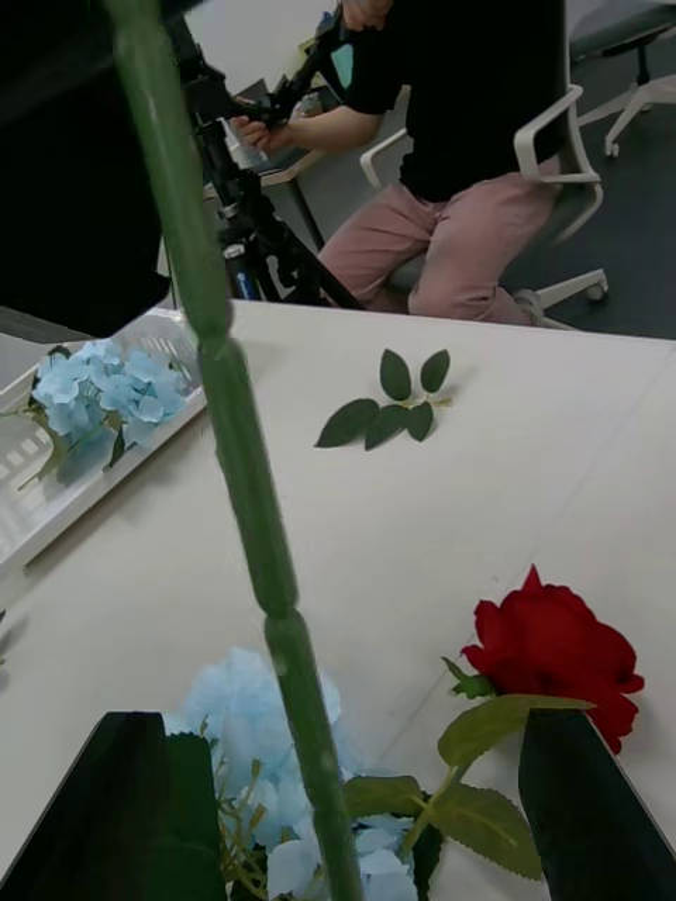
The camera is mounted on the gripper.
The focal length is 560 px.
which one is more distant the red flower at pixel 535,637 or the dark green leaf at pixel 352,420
The dark green leaf is the more distant one.

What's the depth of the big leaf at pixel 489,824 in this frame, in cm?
Close to 23.8 cm.

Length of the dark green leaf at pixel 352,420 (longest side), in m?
My estimate is 0.066 m.

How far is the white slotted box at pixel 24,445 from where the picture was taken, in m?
Approximately 0.803 m.

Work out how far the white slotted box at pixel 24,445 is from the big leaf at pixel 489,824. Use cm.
Roughly 78.4 cm.

